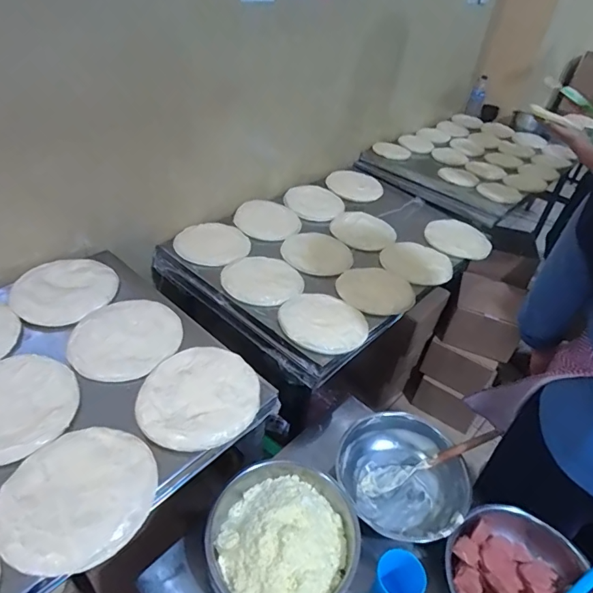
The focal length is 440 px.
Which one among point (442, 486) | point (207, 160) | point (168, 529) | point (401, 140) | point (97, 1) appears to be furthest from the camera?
point (401, 140)

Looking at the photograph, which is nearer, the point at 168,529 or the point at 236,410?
the point at 236,410

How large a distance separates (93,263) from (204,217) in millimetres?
516

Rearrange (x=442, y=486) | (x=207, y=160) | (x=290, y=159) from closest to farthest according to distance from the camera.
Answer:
(x=442, y=486) → (x=207, y=160) → (x=290, y=159)

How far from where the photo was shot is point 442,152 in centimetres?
192.0

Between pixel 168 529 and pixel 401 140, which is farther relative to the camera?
pixel 401 140

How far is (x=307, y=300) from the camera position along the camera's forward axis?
108.9 centimetres

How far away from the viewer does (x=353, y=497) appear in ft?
3.04

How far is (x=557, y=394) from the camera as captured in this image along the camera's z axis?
29.38 inches

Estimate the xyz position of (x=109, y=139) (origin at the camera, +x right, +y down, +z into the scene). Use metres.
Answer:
(-0.438, -0.368, 1.030)

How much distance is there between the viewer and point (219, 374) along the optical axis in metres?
0.81

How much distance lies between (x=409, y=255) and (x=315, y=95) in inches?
25.58

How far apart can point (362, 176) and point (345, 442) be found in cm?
110.3

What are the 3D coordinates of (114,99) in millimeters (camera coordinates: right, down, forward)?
(-390, -422, 943)

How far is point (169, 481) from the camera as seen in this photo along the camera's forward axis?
2.248 feet

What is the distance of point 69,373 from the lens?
0.81 m

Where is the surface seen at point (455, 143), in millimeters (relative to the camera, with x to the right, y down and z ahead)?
(733, -705, 2025)

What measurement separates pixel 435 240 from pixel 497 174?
1.702ft

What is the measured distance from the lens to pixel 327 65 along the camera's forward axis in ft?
4.79

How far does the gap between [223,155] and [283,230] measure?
302 mm

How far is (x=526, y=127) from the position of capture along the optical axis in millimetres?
2173

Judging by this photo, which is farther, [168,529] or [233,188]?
[233,188]

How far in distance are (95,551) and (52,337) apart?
468 millimetres
